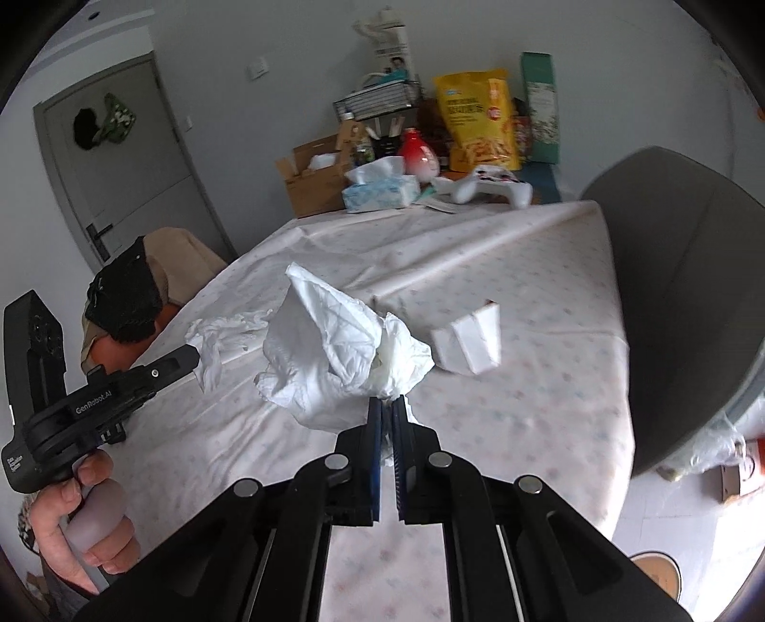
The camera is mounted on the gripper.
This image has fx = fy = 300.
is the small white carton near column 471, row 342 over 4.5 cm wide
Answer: Yes.
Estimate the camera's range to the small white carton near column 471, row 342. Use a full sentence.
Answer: From where the picture was taken, the small white carton near column 471, row 342 is about 23.2 cm away.
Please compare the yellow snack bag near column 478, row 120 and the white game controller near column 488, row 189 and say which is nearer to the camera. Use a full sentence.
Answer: Between the yellow snack bag near column 478, row 120 and the white game controller near column 488, row 189, the one that comes first in depth is the white game controller.
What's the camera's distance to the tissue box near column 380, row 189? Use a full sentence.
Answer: In camera coordinates, the tissue box near column 380, row 189 has a depth of 53.2 cm.
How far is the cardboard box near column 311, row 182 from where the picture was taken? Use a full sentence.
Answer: From the lens, the cardboard box near column 311, row 182 is about 61.4 cm away.
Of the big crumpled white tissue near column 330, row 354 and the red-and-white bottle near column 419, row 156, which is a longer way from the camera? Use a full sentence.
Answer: Seen from the camera, of the big crumpled white tissue near column 330, row 354 and the red-and-white bottle near column 419, row 156 the further one is the red-and-white bottle.
